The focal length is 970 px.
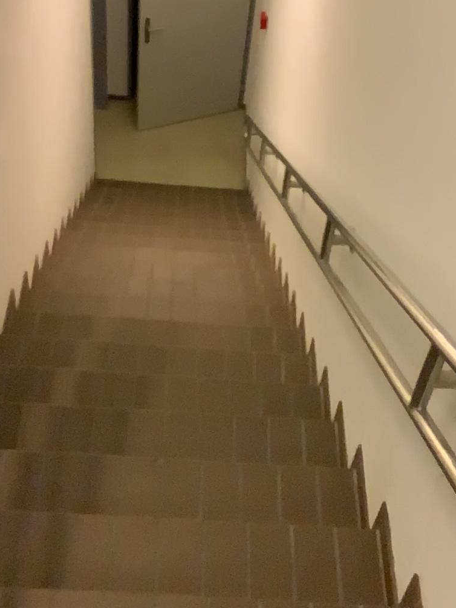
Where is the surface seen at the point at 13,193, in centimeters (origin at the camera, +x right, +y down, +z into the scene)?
(-83, -43, 377)

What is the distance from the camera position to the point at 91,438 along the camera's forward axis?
2.81 m

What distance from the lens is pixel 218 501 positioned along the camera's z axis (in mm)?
2520

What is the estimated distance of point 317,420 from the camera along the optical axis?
306 centimetres

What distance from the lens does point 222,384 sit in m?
3.29

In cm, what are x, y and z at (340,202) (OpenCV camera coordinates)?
(37, -34, 322)

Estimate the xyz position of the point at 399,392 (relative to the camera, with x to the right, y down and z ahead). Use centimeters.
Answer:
(39, 20, 221)

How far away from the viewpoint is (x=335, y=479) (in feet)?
8.85

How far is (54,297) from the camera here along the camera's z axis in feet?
13.4

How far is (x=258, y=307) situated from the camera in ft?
13.9

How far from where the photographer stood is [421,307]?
2.14m

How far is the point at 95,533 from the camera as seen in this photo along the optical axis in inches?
91.3
